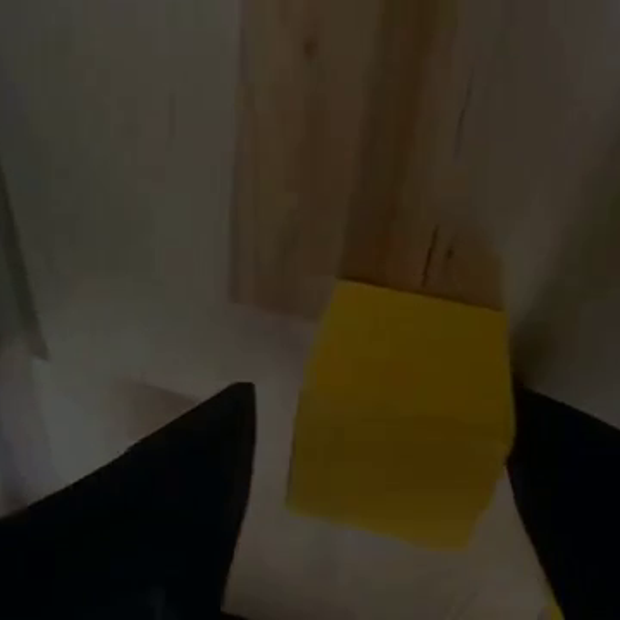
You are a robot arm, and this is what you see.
Prompt: Camera-to-yellow block range? No need to be exact.
Response: 77 mm.

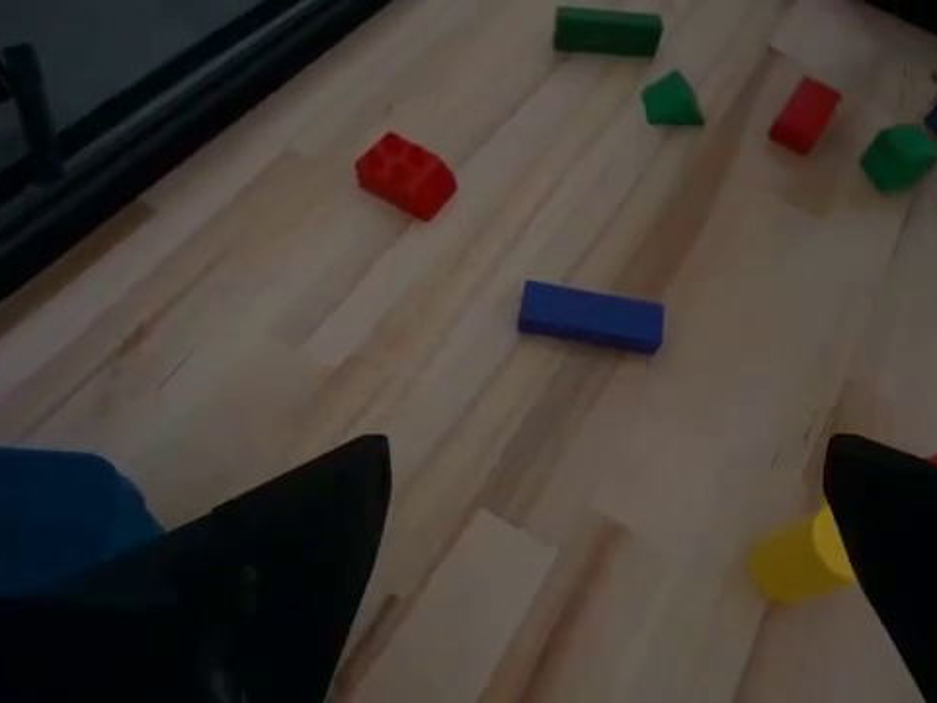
Prompt: Camera-to-blue block at <567, 313> range? No need to be exact.
Response: 327 mm.

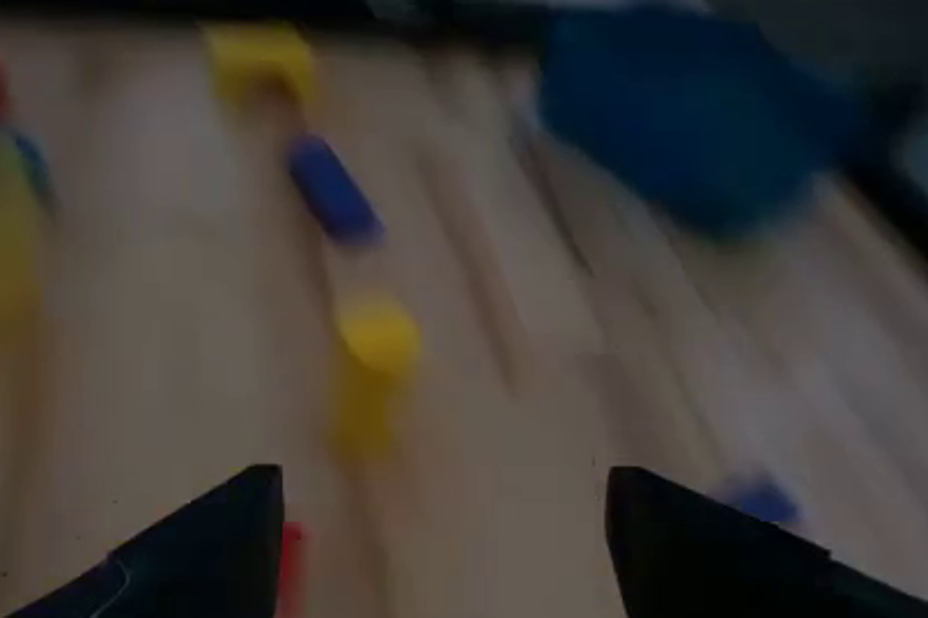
Prompt: Camera-to-yellow cylinder at <377, 327> range? No need to be exact.
Response: 272 mm.

